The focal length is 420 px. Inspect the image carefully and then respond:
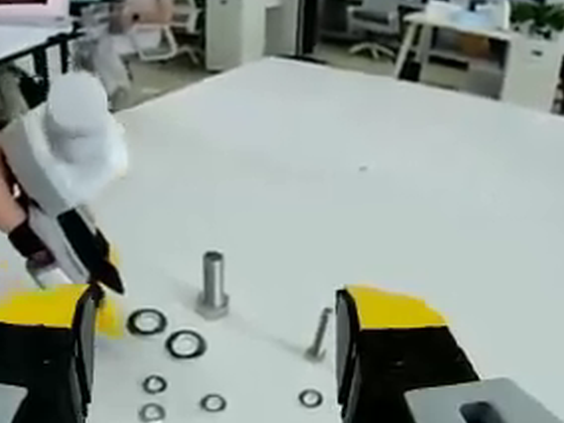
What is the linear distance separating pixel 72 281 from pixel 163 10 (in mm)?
2609

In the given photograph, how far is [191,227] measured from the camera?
502 mm

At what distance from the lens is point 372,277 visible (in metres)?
0.452

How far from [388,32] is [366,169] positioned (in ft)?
15.688

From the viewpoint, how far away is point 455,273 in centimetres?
46.3

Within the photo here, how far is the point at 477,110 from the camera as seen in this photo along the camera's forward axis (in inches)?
38.51

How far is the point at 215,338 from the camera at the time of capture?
1.194 feet

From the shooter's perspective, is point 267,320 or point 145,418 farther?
point 267,320

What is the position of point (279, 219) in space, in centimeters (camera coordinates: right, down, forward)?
(-0.3, 1.0, 53.4)

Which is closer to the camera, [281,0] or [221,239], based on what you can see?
[221,239]

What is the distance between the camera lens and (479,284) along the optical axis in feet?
1.452

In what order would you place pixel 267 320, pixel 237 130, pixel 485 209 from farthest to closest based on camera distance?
pixel 237 130
pixel 485 209
pixel 267 320

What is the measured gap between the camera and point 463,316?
0.403 m

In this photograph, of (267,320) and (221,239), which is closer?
(267,320)

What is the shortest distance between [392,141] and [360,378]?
73.3 centimetres

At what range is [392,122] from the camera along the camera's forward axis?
0.860 meters

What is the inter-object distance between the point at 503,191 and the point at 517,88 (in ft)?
8.318

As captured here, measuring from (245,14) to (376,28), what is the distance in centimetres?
211.9

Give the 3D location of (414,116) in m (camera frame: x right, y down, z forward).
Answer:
(0.302, -0.199, 0.898)

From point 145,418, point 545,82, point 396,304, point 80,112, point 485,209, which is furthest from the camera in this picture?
point 545,82

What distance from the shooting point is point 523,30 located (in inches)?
110.12

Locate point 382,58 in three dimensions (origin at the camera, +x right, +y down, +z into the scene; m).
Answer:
(1.261, -1.770, 4.732)

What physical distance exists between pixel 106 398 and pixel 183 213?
278mm
